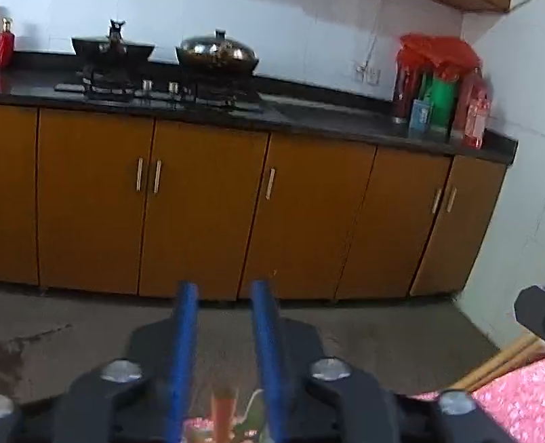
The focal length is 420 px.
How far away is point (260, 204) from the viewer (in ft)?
4.719

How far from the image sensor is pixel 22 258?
4.205ft

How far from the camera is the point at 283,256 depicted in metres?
1.558

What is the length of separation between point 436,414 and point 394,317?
72.24 inches

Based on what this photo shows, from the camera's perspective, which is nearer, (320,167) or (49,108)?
(49,108)

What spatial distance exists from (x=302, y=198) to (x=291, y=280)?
34.5cm

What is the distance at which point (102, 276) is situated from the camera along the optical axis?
1.398m

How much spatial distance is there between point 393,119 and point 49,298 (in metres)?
1.735

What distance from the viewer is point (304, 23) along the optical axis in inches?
69.20

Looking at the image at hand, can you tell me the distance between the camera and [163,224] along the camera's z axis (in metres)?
1.374

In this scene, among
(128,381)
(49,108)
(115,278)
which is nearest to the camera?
(128,381)

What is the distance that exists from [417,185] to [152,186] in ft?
3.317

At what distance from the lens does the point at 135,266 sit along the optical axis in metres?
1.414

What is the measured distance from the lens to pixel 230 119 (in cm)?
128.2

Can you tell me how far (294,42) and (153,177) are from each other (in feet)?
3.173

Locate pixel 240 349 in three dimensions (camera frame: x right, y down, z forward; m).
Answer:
(-0.105, 0.447, 1.410)

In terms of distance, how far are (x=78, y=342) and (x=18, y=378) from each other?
0.259 meters

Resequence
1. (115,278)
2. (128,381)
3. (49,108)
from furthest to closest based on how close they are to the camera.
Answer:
(115,278), (49,108), (128,381)

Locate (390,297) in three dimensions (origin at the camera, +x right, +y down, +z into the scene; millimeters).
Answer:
(554, 357, 1882)

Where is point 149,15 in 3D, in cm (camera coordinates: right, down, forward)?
(-50.9, -87.1, 156.0)

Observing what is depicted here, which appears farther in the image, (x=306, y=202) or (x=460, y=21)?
(x=460, y=21)

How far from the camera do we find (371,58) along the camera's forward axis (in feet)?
6.274
